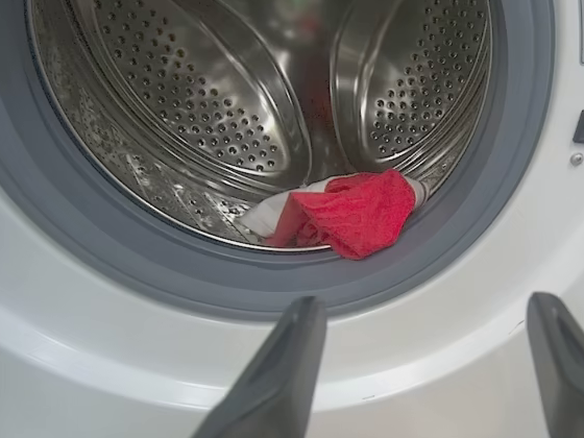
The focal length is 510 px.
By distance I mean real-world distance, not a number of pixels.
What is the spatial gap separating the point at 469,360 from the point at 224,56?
445 mm

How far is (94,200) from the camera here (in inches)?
14.50

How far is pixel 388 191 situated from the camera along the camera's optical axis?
388mm

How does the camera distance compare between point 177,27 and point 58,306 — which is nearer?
point 58,306

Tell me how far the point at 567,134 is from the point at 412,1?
0.323 m

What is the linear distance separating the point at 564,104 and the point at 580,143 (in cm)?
3.0

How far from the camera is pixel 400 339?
1.257 feet

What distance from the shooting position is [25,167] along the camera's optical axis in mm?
326

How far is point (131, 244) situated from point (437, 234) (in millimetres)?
200

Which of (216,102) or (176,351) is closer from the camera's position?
(176,351)

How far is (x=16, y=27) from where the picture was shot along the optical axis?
0.316m

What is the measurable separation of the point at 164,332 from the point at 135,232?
7.2 cm

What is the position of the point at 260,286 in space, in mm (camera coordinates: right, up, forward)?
(-21, -49, 382)

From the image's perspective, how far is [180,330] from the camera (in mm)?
386

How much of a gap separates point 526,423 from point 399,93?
1.292ft

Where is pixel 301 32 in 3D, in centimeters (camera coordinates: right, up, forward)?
(1.3, 21.8, 61.5)

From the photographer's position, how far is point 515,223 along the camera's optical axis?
1.074 feet

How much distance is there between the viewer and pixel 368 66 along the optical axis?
2.000ft

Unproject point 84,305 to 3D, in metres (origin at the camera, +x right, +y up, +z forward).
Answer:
(-0.132, -0.057, 0.376)

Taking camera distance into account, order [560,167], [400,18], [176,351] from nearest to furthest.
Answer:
[560,167]
[176,351]
[400,18]

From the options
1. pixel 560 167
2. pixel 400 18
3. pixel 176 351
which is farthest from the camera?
pixel 400 18

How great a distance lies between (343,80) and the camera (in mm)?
630
